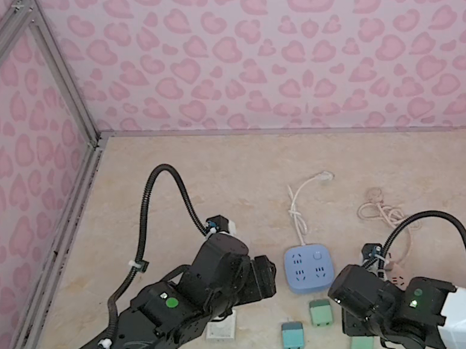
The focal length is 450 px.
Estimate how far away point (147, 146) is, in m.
1.216
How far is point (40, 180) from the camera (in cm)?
104.0
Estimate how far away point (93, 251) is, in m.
1.016
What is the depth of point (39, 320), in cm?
92.7
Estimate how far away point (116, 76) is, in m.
1.126
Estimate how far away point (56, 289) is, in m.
0.973
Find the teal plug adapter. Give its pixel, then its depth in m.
(293, 335), 0.862 m
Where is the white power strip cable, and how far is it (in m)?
(324, 176), 1.112 m
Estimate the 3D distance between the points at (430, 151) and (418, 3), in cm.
38.4
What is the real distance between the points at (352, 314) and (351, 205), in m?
0.466
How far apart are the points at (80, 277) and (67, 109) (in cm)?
44.6
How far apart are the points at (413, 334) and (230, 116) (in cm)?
81.9
